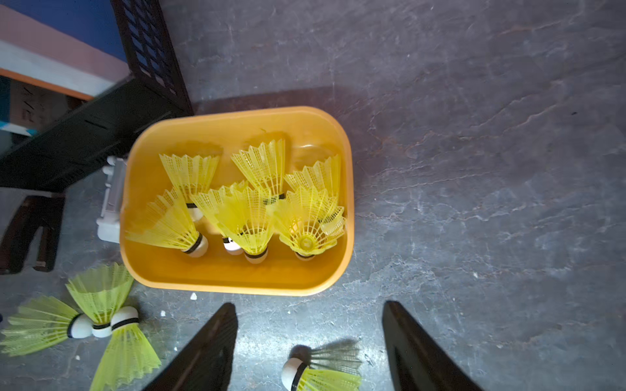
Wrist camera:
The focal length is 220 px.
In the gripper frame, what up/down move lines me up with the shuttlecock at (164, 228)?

down: 4.2 cm

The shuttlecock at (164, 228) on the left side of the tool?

yep

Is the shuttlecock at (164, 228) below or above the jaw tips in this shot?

above

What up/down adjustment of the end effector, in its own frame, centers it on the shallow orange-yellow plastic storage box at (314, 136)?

up: 2.9 cm

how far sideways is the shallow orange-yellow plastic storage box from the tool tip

right: 0.4 cm

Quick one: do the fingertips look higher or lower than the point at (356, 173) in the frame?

lower

